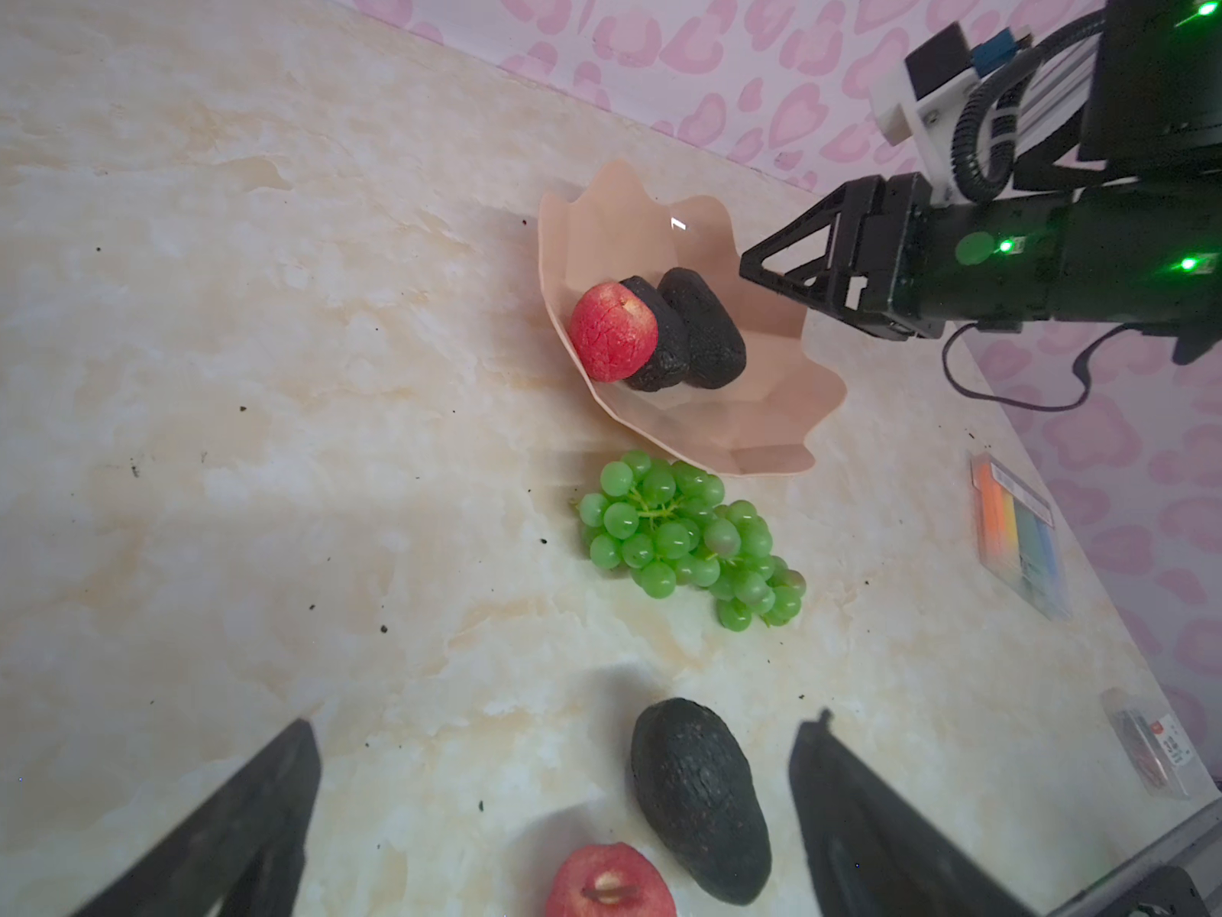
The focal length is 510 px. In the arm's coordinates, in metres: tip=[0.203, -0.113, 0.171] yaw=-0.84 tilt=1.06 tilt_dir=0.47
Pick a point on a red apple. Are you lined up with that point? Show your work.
Red apple: at (606, 883)
Spot straight below the gripper: (389, 773)
Error right in the image ~ 0.085 m
Error up in the image ~ -0.037 m
Image right, in the arm's axes = (cos(yaw), sin(yaw)) = (cos(-0.84), sin(-0.84)) = (0.667, -0.745)
Image up, in the arm's axes = (-sin(yaw), cos(yaw)) = (0.745, 0.667)
Move = error right * image right + error up * image up = 0.085 * (0.667, -0.745) + (-0.037) * (0.745, 0.667) = (0.029, -0.088) m
New position = tip + move = (0.203, -0.113) + (0.029, -0.088) = (0.232, -0.201) m
Length of the move = sqrt(0.029**2 + (-0.088)**2) = 0.093 m
Lined up (within 0.02 m)? 0.093 >= 0.02, so no
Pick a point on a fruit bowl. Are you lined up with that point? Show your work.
Fruit bowl: at (739, 428)
Spot straight below the gripper: (389, 773)
Error right in the image ~ 0.219 m
Error up in the image ~ 0.207 m
Image right, in the arm's axes = (cos(yaw), sin(yaw)) = (cos(-0.84), sin(-0.84)) = (0.667, -0.745)
Image up, in the arm's axes = (-sin(yaw), cos(yaw)) = (0.745, 0.667)
Move = error right * image right + error up * image up = 0.219 * (0.667, -0.745) + 0.207 * (0.745, 0.667) = (0.300, -0.025) m
New position = tip + move = (0.203, -0.113) + (0.300, -0.025) = (0.503, -0.138) m
Length of the move = sqrt(0.300**2 + (-0.025)**2) = 0.301 m
Lined up (within 0.02 m)? 0.301 >= 0.02, so no
